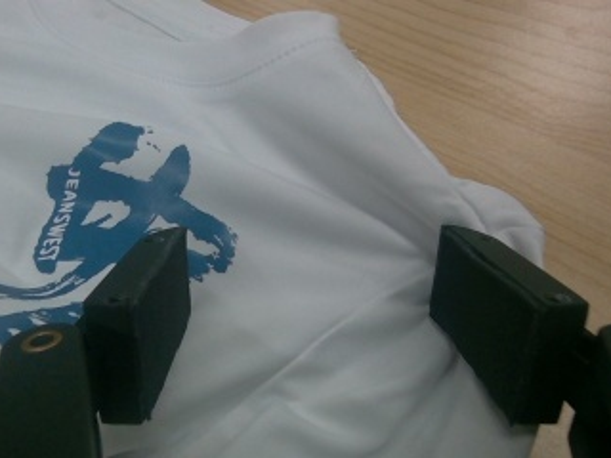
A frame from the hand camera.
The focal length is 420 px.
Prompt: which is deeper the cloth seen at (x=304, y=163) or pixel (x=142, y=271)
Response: the cloth seen at (x=304, y=163)

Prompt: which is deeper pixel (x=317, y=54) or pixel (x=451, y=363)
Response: pixel (x=317, y=54)

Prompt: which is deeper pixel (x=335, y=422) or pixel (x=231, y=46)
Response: pixel (x=231, y=46)

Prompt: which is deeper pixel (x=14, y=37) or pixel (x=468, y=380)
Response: pixel (x=14, y=37)

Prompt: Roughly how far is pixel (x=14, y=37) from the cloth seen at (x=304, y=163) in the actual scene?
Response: ~132 millimetres

